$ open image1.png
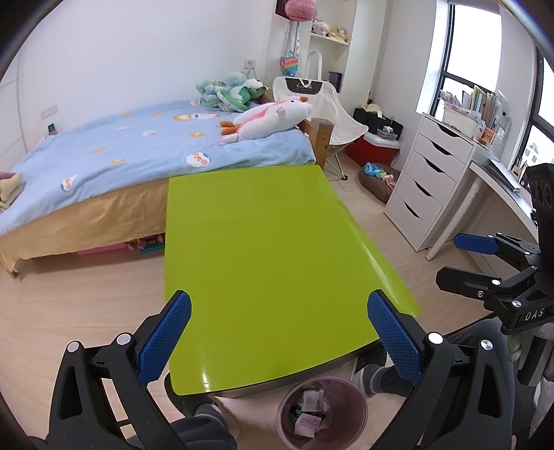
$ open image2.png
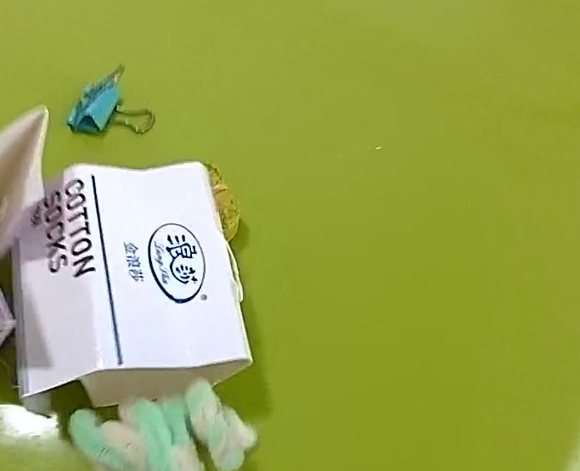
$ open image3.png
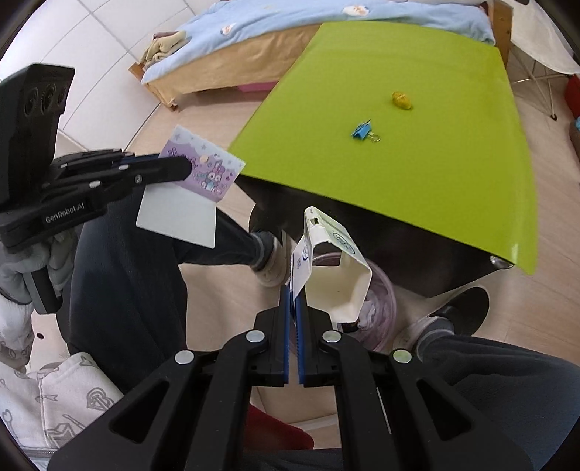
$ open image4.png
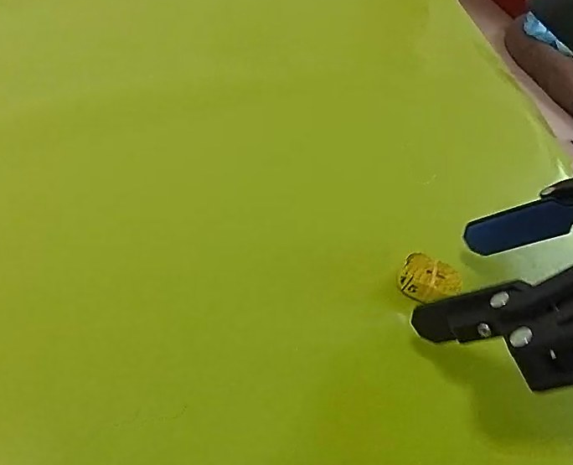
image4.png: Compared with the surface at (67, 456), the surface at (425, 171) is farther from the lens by 5.2 in.
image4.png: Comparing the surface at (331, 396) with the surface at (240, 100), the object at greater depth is the surface at (240, 100).
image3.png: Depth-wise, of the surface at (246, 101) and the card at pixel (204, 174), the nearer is the card at pixel (204, 174).
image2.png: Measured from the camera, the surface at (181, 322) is 5.2 in away.
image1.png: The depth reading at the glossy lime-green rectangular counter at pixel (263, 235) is 18.0 in.
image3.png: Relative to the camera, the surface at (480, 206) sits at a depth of 7.0 in.
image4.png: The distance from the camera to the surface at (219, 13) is 14.9 in.
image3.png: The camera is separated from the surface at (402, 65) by 11.1 in.
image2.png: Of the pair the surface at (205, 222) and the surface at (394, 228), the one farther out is the surface at (394, 228).
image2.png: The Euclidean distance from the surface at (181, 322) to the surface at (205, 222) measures 1.3 in.
